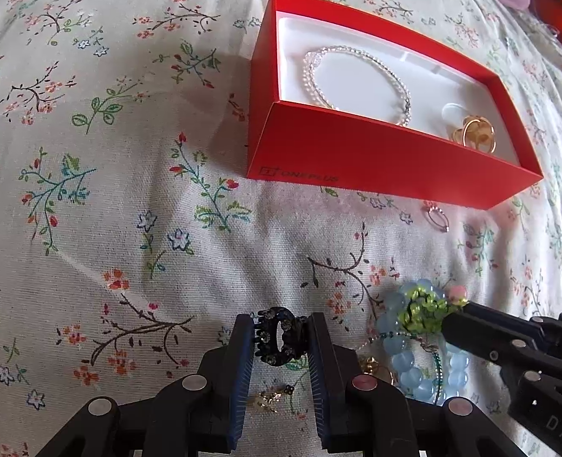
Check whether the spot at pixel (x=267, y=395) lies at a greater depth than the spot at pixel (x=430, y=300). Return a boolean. false
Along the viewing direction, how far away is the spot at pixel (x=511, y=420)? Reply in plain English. It's about 13.6 centimeters away.
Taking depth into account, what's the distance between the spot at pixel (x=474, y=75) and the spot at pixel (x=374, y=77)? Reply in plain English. Straight line: 9.9 centimeters.
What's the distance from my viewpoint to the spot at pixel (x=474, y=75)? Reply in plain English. Approximately 17.9 centimeters.
